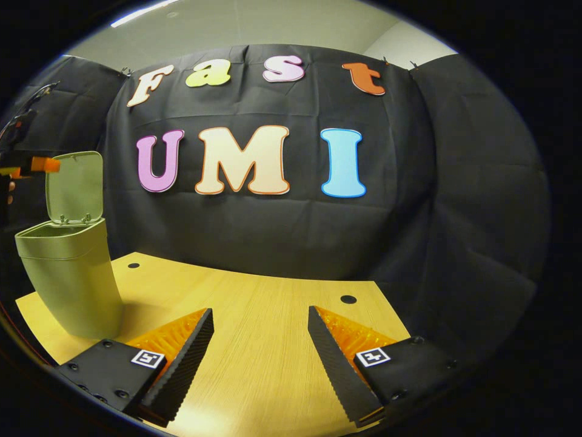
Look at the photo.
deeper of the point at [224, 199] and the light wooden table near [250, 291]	point at [224, 199]
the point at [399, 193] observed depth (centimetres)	67
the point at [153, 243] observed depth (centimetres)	74
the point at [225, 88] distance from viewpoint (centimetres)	69
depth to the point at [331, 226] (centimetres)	69
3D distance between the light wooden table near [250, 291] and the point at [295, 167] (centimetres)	49
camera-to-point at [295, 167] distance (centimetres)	68
